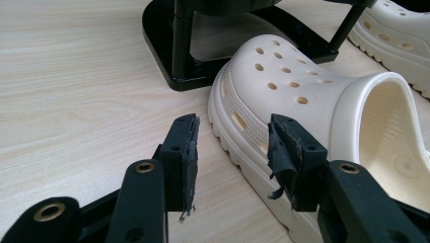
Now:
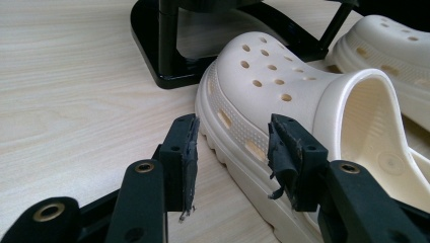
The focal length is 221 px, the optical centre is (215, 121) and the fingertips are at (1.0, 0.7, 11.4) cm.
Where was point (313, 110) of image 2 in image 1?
[330, 113]
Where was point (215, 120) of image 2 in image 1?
[229, 122]
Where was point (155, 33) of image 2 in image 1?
[167, 36]
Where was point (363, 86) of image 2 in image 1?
[380, 89]
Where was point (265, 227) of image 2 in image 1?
[280, 228]
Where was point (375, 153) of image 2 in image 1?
[391, 156]
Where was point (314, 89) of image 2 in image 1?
[331, 92]
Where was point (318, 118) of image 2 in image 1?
[336, 122]
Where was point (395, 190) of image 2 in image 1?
[411, 194]
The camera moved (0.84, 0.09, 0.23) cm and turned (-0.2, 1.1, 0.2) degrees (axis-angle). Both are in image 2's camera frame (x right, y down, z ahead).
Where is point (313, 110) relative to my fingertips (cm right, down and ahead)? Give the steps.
Same point in image 1: (330, 113)
Lens distortion: small
Corrected for the turn = (330, 113) rotated by (0.2, -1.1, -0.2) degrees = (325, 112)
Parallax in x = 325 - 313 = 12 px
Pixels from centre = 325 - 215 = 110 px
Depth = (focal length * move right - pixels from centre * move ahead) / parallax = (221 * 0.84 - 110 * 0.23) / 12 = (185.64 - 25.3) / 12 = 160.34 / 12 = 13.4 cm
Right of the camera = (x - centre x) * depth / focal length = (313 - 215) * 13.4 / 221 = 5.9 cm
Down from the camera = (y - centre y) * depth / focal length = (110 - 121) * 13.4 / 221 = -0.7 cm
Offset = (right, down, depth) - fingertips = (5.9, -0.7, 13.4) - (1.0, 0.7, 11.4) = (4.9, -1.4, 2.0) cm
Is that point where the fingertips would close? no
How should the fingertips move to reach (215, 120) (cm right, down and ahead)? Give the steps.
Same point in image 1: (229, 122)
Lens distortion: small
Corrected for the turn = (229, 122) rotated by (0.2, -1.1, -0.2) degrees = (225, 121)
Parallax in x = 225 - 215 = 10 px
Pixels from centre = 225 - 215 = 10 px
Depth = (focal length * move right - pixels from centre * move ahead) / parallax = (221 * 0.84 - 10 * 0.23) / 10 = (185.64 - 2.3) / 10 = 183.34 / 10 = 18.3 cm
Right of the camera = (x - centre x) * depth / focal length = (215 - 215) * 18.3 / 221 = 0.0 cm
Down from the camera = (y - centre y) * depth / focal length = (120 - 121) * 18.3 / 221 = -0.1 cm
Offset = (right, down, depth) - fingertips = (0.0, -0.1, 18.3) - (1.0, 0.7, 11.4) = (-1.0, -0.8, 6.9) cm
Is that point where the fingertips would close? no
